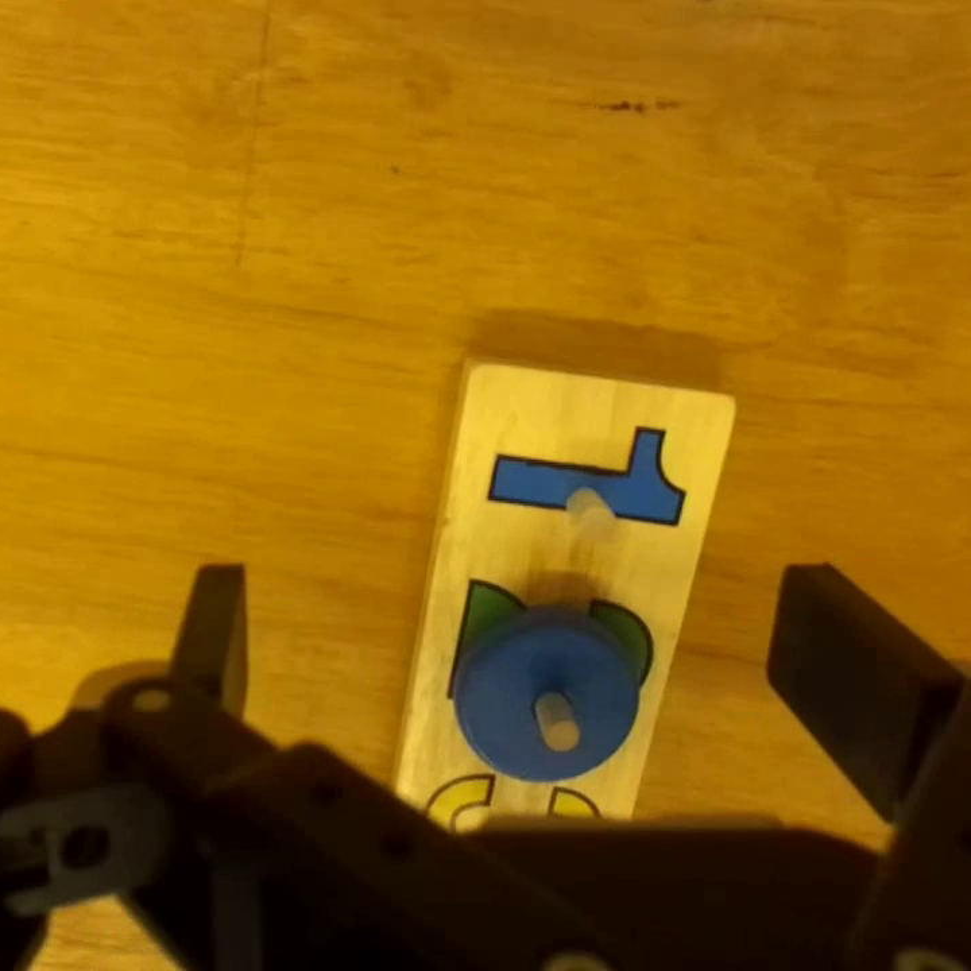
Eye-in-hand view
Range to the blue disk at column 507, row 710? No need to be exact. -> 21 centimetres.
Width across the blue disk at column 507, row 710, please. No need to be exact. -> 4 centimetres.
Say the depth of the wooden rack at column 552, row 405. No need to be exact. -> 20 centimetres.
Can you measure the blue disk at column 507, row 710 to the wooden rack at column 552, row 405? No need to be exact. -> 7 centimetres.
